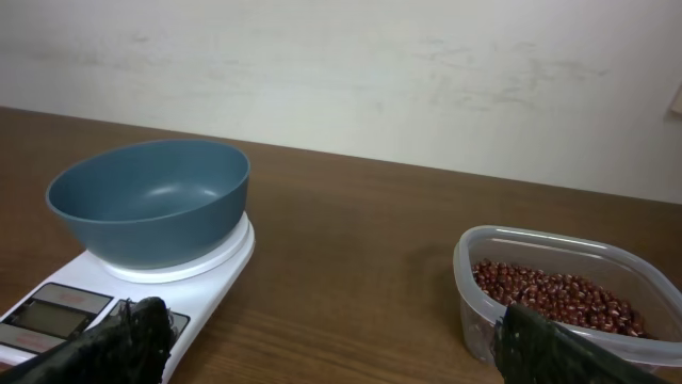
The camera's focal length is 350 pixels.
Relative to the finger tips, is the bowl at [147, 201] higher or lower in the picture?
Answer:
Higher
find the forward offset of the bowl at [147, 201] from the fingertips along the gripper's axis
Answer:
0.271 m
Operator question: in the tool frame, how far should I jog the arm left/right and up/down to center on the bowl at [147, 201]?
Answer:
Left by 0.214 m, then down by 0.098 m
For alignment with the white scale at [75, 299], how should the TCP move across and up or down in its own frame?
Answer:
Left by 0.222 m, then down by 0.131 m
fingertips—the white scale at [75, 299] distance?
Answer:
0.299 m
